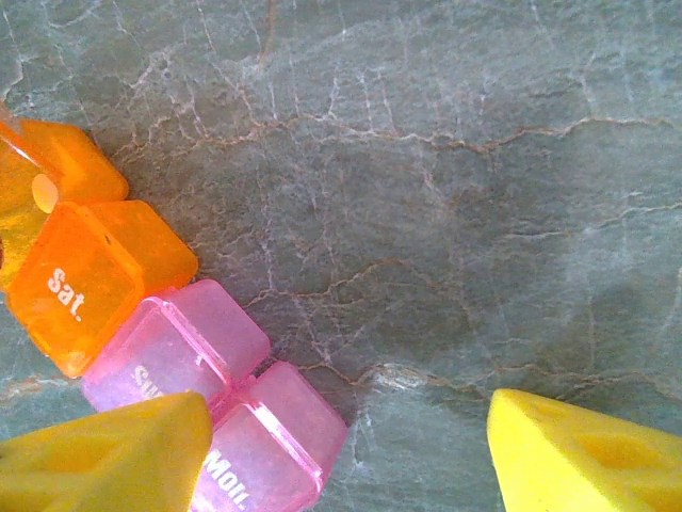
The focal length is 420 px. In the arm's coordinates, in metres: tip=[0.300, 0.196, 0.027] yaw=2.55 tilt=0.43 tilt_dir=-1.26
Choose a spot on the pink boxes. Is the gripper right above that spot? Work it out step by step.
Pink boxes: pixel (176, 358)
Where the gripper would land: (362, 385)
Offset right in the picture ≈ -0.036 m
Offset up in the picture ≈ 0.012 m
Picture right, in the arm's axes = (cos(yaw), sin(yaw)) = (cos(2.55), sin(2.55)) = (-0.830, 0.558)
Picture up, in the arm's axes = (-sin(yaw), cos(yaw)) = (-0.558, -0.830)
Move = offset right × picture right + offset up × picture up = -0.036 × (-0.830, 0.558) + 0.012 × (-0.558, -0.830) = (0.023, -0.030) m
Target = tip + move = (0.300, 0.196) + (0.023, -0.030) = (0.323, 0.166) m
Length of the move = √(0.023² + (-0.030)²) = 0.038 m
Lined up (within 0.02 m)? 0.038 ≥ 0.02, so no
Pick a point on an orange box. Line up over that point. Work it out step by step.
Orange box: pixel (91, 283)
Where the gripper would land: (362, 385)
Offset right in the picture ≈ -0.057 m
Offset up in the picture ≈ 0.028 m
Picture right, in the arm's axes = (cos(yaw), sin(yaw)) = (cos(2.55), sin(2.55)) = (-0.830, 0.558)
Picture up, in the arm's axes = (-sin(yaw), cos(yaw)) = (-0.558, -0.830)
Move = offset right × picture right + offset up × picture up = -0.057 × (-0.830, 0.558) + 0.028 × (-0.558, -0.830) = (0.032, -0.055) m
Target = tip + move = (0.300, 0.196) + (0.032, -0.055) = (0.332, 0.141) m
Length of the move = √(0.032² + (-0.055)²) = 0.064 m
Already lined up (within 0.02 m)? 0.064 ≥ 0.02, so no
